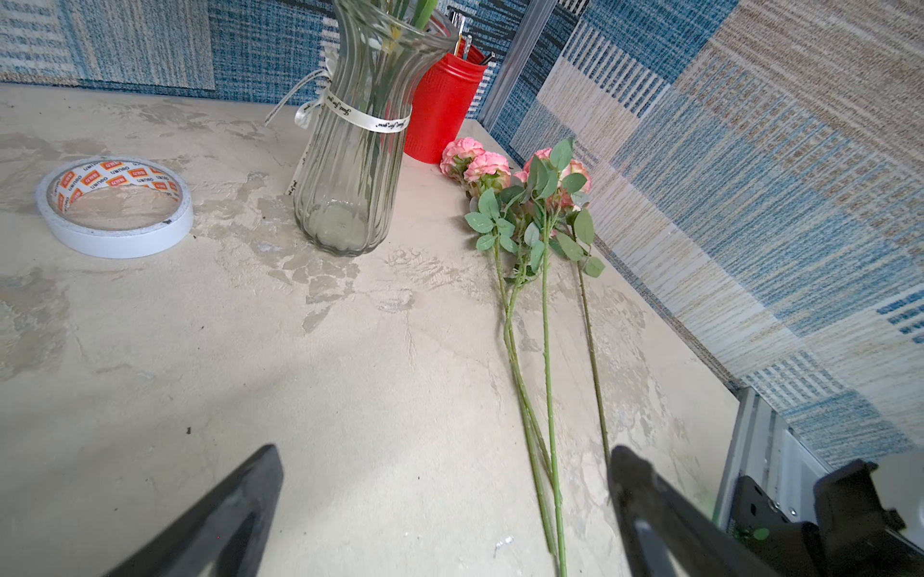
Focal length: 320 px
Question: Does the end effector need a leftward or rightward shift to align with the vase located at (344, 181)?
Answer: Left

Question: How far is the vase located at (344, 181) beyond where the jaws currently end, along the gripper axis in centimeters? No need to be exact.
Answer: 23 centimetres

Question: In the end effector frame, what up/down move lines me up with the vase located at (344, 181) in centimeters? No need to be exact.
Answer: 3 centimetres up

